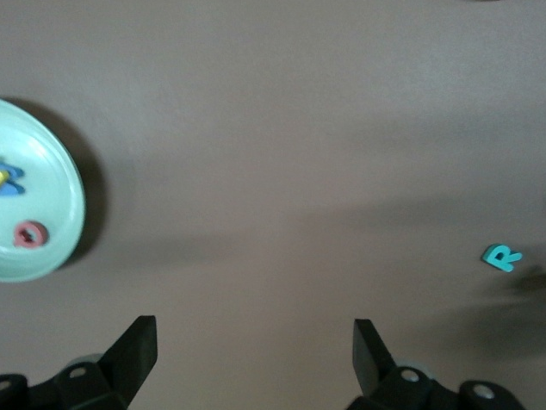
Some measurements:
Prompt: Measure the spot at <168, 335> to the spot at <70, 266>, straight line.
A: 305 millimetres
B: 144 millimetres
C: 647 millimetres
D: 1374 millimetres
Response: B: 144 millimetres

Prompt: Is the spot at <490, 69> at a shallower depth than the spot at <70, 266>?
A: Yes
B: No
Response: A: Yes

Prompt: quick q: the spot at <501, 114> under 200 millimetres from the cam?
A: Yes
B: No
Response: B: No

Prompt: Okay, the spot at <168, 335> versus the spot at <456, 167>: which one's closer to the camera?
A: the spot at <456, 167>
B: the spot at <168, 335>
Response: A: the spot at <456, 167>

